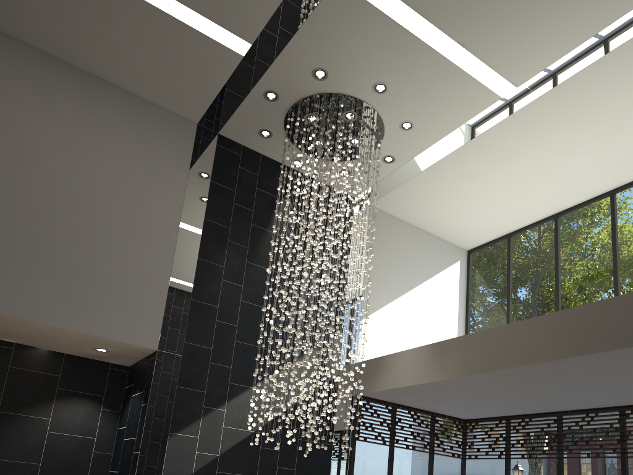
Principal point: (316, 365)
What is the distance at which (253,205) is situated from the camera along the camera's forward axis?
7367mm

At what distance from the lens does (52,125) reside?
604cm

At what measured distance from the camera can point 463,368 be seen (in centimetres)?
615

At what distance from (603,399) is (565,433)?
1.00 m

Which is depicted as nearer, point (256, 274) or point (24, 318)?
point (24, 318)

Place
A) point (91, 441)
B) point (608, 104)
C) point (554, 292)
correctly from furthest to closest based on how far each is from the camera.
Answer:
1. point (554, 292)
2. point (91, 441)
3. point (608, 104)

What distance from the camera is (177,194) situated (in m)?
6.77

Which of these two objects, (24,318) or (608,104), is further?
(608,104)

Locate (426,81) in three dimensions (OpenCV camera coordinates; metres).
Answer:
(1.24, -3.20, 6.01)

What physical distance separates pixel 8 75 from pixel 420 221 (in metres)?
6.03

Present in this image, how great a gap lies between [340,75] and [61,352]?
15.9ft

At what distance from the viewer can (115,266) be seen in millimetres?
6194

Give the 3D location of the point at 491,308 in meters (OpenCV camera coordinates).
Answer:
(2.96, -0.97, 9.03)

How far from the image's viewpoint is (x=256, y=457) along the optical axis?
6815 mm

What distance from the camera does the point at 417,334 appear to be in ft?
28.6

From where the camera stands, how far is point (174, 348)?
6.43 m

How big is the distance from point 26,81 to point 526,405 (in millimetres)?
7295

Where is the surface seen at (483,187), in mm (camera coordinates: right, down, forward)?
(2455, -2619, 7825)

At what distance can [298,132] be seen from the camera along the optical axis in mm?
7045

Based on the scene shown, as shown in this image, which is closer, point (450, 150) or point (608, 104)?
point (608, 104)

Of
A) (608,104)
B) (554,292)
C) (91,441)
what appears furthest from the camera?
(554,292)

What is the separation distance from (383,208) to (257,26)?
3.70 m

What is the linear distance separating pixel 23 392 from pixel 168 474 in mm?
2191
